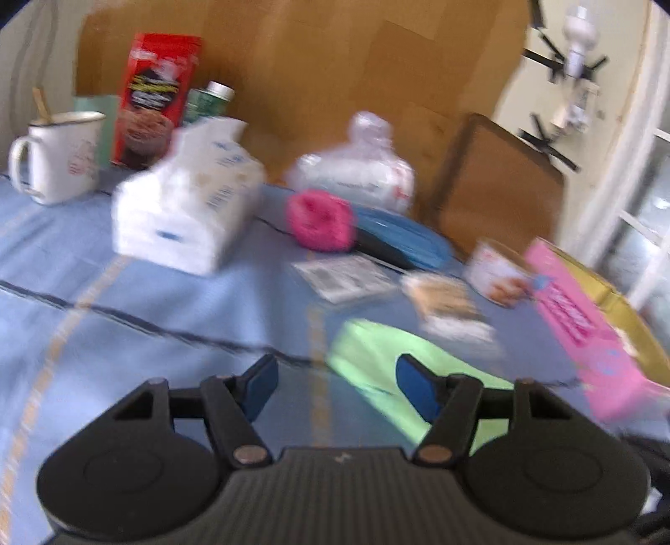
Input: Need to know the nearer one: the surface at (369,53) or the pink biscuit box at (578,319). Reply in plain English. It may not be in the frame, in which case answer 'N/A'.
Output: The pink biscuit box at (578,319) is closer to the camera.
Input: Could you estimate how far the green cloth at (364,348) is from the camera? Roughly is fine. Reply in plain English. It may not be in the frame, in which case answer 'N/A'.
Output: 0.21 m, roughly.
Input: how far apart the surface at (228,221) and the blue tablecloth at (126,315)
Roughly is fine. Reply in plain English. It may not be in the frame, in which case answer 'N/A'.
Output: 0.10 m
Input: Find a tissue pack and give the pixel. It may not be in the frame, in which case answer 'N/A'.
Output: (189,197)
